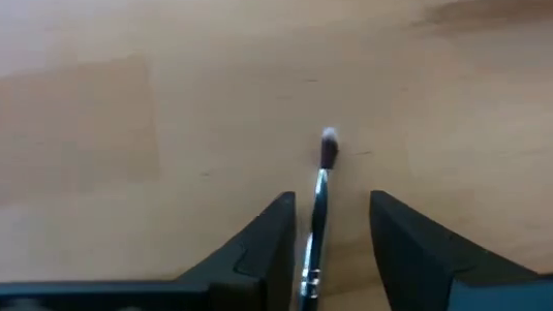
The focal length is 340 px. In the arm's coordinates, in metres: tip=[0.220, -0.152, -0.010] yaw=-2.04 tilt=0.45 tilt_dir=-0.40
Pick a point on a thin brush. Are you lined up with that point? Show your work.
Thin brush: pixel (310, 283)
Going straight down, the gripper lands at: (337, 205)
Gap right in the picture ~ -0.010 m
Gap up in the picture ~ -0.027 m
Picture right, in the arm's axes = (cos(yaw), sin(yaw)) = (cos(-2.04), sin(-2.04)) = (-0.452, -0.892)
Picture up, in the arm's axes = (-sin(yaw), cos(yaw)) = (0.892, -0.452)
Move = gap right * picture right + gap up * picture up = -0.010 * (-0.452, -0.892) + (-0.027) * (0.892, -0.452) = (-0.020, 0.021) m
Goal = tip + move = (0.220, -0.152) + (-0.020, 0.021) = (0.200, -0.131) m
Length of the move = sqrt((-0.020)**2 + 0.021**2) = 0.029 m
Lined up (within 0.02 m)? 0.029 >= 0.02, so no
